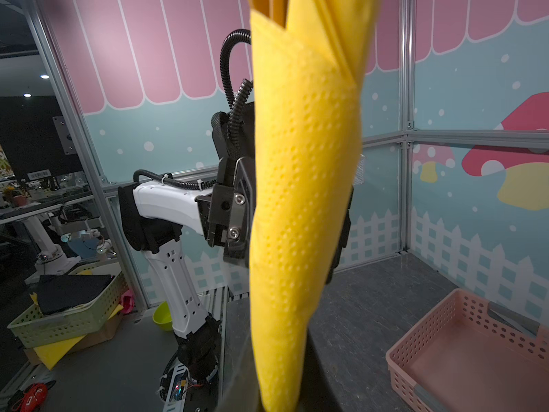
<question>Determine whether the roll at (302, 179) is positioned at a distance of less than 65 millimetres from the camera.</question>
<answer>Yes</answer>
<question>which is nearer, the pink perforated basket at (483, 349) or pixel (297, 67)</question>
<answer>pixel (297, 67)</answer>
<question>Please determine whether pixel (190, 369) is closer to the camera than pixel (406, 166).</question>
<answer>Yes</answer>
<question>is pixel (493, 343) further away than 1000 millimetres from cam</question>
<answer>No</answer>
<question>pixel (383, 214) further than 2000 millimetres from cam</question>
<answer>No</answer>
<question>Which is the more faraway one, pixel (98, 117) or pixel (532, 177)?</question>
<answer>pixel (98, 117)</answer>
